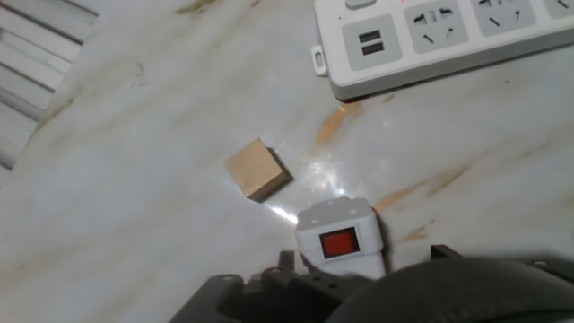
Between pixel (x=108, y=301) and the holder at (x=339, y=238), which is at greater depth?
Pixel (x=108, y=301).

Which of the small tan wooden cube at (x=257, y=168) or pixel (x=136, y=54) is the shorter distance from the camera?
The small tan wooden cube at (x=257, y=168).

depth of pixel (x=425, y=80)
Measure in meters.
About 0.290 m.

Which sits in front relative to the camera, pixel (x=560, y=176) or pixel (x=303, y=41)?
Pixel (x=560, y=176).

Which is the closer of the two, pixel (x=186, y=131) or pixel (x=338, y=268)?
Pixel (x=338, y=268).

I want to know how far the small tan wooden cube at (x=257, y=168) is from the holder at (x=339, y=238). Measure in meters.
About 0.084 m.

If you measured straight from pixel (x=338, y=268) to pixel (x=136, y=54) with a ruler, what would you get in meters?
About 0.239 m.

